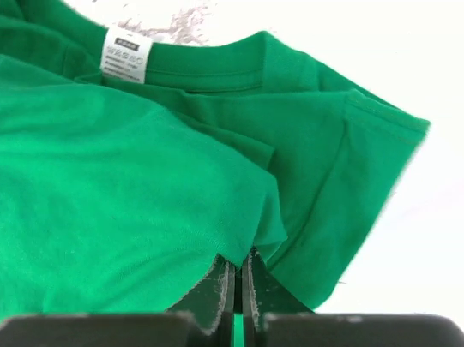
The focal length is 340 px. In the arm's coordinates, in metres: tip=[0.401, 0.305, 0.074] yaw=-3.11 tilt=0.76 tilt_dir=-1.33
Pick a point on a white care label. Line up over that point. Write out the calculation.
White care label: at (124, 53)
Going straight down, the gripper lands at: (258, 229)
Gap right in the picture ≈ -0.079 m
Gap up in the picture ≈ 0.105 m
Picture right, in the arm's axes = (cos(yaw), sin(yaw)) = (cos(-3.11), sin(-3.11)) = (-1.000, -0.032)
Picture up, in the arm's axes = (-sin(yaw), cos(yaw)) = (0.032, -1.000)
Move = gap right * picture right + gap up * picture up = -0.079 * (-1.000, -0.032) + 0.105 * (0.032, -1.000) = (0.082, -0.102) m
Target = tip + move = (0.401, 0.305) + (0.082, -0.102) = (0.483, 0.203) m
Distance to move = sqrt(0.082^2 + (-0.102)^2) = 0.131 m
Lined up before the move (within 0.02 m)? 0.131 >= 0.02, so no
